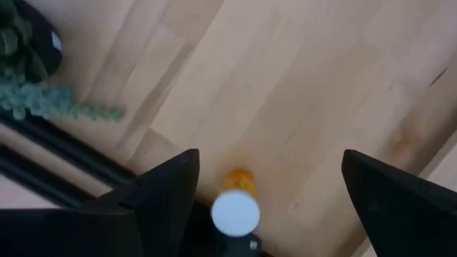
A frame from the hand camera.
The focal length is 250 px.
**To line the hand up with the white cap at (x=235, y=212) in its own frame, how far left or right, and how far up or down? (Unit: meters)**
Left by 0.022 m, down by 0.106 m

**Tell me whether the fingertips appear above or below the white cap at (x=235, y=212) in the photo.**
Above

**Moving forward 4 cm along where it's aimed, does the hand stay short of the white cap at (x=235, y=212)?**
Yes

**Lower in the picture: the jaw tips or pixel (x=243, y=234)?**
Pixel (x=243, y=234)

